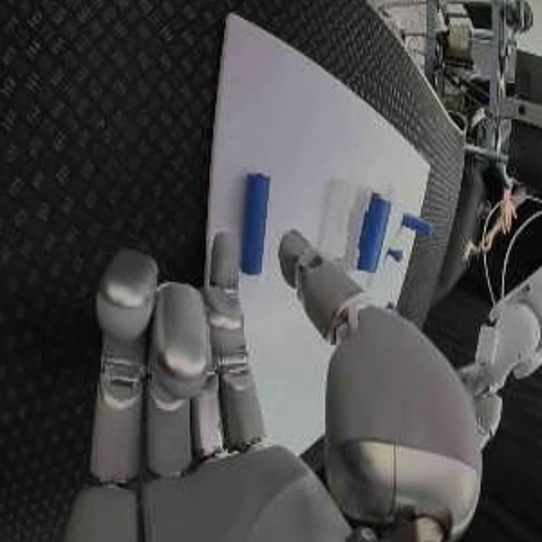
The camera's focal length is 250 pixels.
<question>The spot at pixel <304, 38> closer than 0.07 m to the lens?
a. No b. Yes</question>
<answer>a</answer>
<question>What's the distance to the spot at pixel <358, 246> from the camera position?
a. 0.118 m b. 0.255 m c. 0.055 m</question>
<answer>b</answer>
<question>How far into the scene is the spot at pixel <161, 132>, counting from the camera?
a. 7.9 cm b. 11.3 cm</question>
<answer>b</answer>
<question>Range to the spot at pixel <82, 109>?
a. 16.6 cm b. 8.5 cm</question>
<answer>b</answer>
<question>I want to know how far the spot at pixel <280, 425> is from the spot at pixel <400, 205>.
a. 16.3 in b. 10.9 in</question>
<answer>b</answer>
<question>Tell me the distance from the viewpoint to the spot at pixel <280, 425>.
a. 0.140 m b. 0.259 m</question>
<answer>b</answer>
